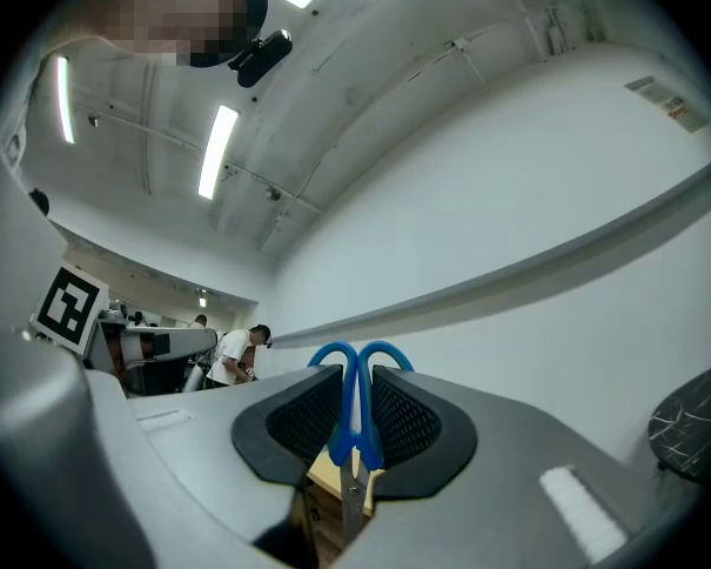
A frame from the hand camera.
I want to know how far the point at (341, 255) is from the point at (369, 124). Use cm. roughly 125.6 cm
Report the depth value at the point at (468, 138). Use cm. Looks like 85.5 cm.
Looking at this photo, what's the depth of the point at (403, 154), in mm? It's about 1318 mm away.
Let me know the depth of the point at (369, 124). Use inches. Approximately 50.1 in.
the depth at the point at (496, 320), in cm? 68.1 cm from the camera.
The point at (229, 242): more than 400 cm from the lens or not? No.
